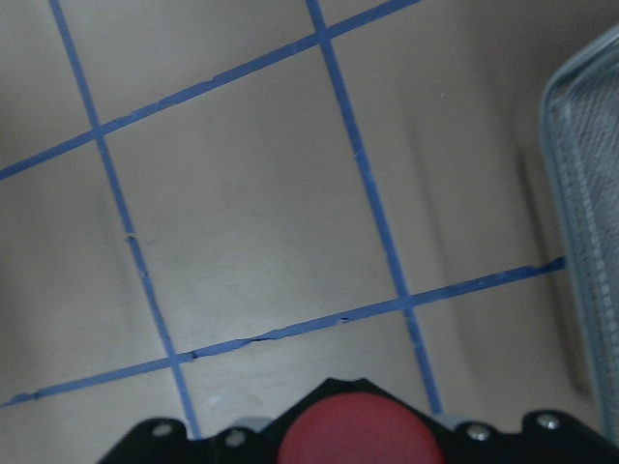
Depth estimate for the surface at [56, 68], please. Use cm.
~44.2 centimetres

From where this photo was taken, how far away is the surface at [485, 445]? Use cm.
~10.3 centimetres

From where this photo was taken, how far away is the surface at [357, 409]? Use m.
~0.115 metres

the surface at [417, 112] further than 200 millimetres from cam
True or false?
true

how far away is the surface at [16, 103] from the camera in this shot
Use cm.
~45.8 centimetres

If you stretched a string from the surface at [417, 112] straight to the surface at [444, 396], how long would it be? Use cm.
~24.5 centimetres

